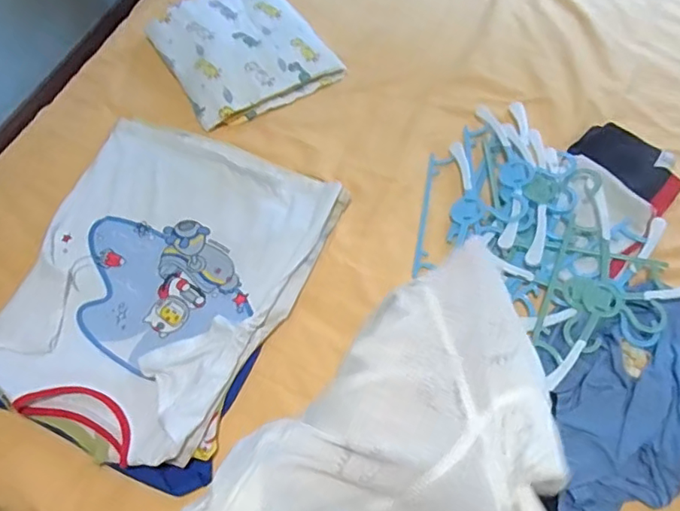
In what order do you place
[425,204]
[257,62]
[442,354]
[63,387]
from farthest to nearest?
[257,62] → [425,204] → [63,387] → [442,354]

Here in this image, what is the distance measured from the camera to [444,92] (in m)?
1.043

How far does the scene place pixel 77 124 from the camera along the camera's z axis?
1.038 m

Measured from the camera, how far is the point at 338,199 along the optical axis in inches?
35.23

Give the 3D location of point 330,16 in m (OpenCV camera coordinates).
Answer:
(-0.020, -0.498, 1.168)

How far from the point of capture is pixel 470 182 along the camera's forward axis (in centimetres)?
93.2

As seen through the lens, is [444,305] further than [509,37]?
No

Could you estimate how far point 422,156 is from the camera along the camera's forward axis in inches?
38.37

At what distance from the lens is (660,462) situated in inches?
28.28

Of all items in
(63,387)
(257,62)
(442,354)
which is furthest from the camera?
(257,62)

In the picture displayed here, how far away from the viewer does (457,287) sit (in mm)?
334

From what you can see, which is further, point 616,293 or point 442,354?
point 616,293

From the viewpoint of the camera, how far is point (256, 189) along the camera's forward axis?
916 millimetres

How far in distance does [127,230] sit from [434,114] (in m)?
0.571

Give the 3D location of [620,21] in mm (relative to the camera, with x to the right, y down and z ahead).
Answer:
(571, -477, 1160)

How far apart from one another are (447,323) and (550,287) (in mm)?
562

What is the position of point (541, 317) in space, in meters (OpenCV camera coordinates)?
(0.292, 0.089, 0.816)

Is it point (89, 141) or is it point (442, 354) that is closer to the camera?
point (442, 354)

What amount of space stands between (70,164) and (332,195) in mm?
509

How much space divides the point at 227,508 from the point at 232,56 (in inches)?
35.18

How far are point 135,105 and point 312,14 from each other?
41.1 centimetres

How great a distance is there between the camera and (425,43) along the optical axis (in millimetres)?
1124

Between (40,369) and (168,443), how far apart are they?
224 mm
